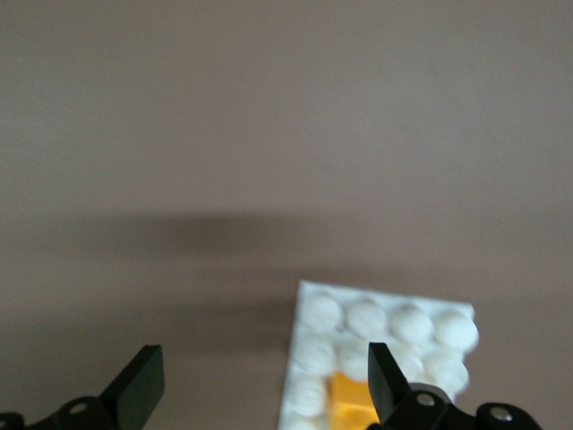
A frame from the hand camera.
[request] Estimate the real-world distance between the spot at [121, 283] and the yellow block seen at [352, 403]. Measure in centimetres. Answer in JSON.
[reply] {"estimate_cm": 18.7}
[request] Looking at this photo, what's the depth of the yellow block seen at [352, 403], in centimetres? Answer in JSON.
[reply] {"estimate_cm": 23.3}
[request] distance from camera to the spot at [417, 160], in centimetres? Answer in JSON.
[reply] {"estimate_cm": 24.1}
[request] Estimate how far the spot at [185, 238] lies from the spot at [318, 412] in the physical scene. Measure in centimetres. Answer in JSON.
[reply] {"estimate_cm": 16.3}
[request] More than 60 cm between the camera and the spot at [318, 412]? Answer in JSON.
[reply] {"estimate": false}
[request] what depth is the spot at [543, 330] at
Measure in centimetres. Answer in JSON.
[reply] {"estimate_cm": 25.4}
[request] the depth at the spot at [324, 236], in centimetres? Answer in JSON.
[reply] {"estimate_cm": 25.0}
